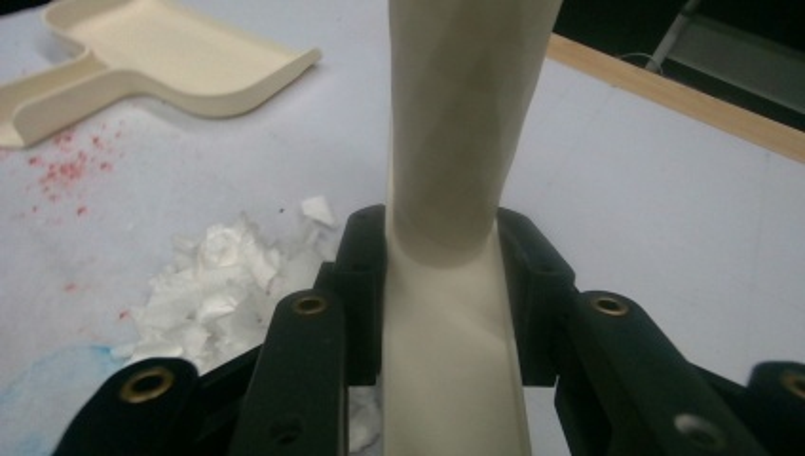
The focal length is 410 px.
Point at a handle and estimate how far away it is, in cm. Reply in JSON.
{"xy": [52, 99], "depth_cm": 22.4}
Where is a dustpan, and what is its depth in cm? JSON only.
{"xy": [152, 50], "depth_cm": 29.8}
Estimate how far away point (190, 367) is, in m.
0.06
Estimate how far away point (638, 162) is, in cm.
28.0
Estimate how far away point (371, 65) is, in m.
0.32
